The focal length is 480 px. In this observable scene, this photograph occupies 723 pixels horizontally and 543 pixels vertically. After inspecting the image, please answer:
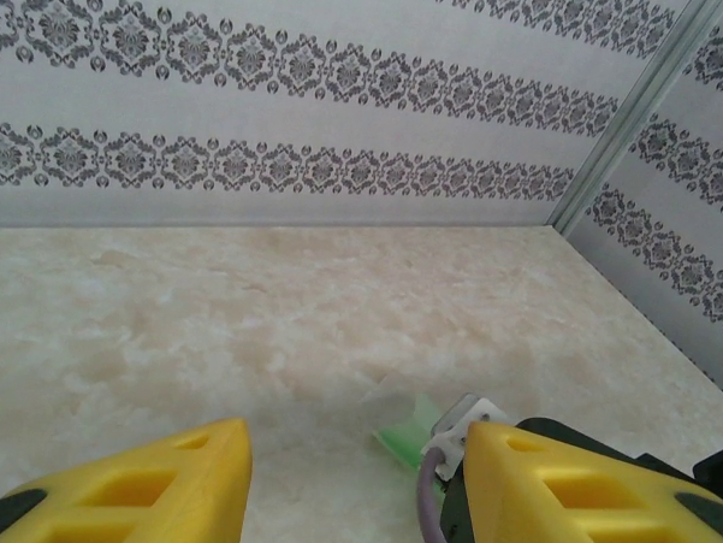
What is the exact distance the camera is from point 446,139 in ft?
2.303

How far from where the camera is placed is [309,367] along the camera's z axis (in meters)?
0.477

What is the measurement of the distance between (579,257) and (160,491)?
2.873ft

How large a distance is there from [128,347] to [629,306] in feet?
2.382

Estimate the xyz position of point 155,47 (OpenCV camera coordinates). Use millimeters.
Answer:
(-207, -226, 470)

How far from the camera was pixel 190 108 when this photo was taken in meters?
0.524

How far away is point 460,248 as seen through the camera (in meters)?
0.736

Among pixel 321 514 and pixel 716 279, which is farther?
pixel 716 279

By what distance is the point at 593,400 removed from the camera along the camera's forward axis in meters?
0.564

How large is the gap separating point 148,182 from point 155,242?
2.92 inches

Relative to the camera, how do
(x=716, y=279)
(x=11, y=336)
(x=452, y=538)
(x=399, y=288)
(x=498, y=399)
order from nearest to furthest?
(x=452, y=538) < (x=11, y=336) < (x=498, y=399) < (x=399, y=288) < (x=716, y=279)

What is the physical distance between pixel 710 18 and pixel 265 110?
669mm

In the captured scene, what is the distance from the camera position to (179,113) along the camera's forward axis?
522 millimetres

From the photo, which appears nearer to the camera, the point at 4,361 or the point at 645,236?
the point at 4,361

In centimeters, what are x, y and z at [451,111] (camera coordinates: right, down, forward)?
(12.8, -22.8, 67.3)

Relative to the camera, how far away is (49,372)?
1.281ft

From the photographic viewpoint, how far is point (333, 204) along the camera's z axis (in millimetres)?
692
